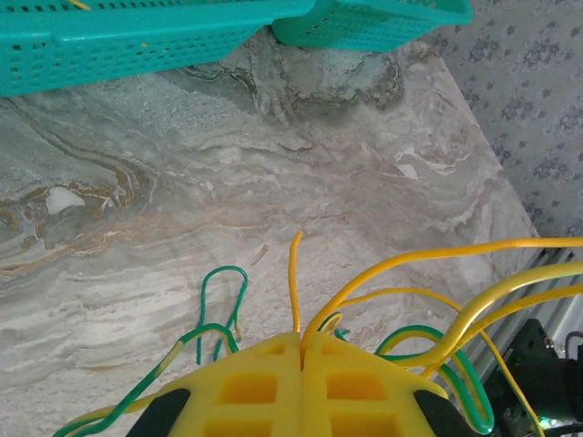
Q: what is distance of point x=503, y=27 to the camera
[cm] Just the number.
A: 57.0
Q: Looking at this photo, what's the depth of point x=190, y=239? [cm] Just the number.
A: 27.5
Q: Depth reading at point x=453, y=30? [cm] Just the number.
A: 62.4
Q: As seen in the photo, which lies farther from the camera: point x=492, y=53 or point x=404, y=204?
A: point x=492, y=53
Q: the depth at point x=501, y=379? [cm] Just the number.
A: 40.5
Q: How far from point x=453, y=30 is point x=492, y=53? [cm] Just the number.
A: 8.1
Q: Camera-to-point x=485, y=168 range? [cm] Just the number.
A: 54.3
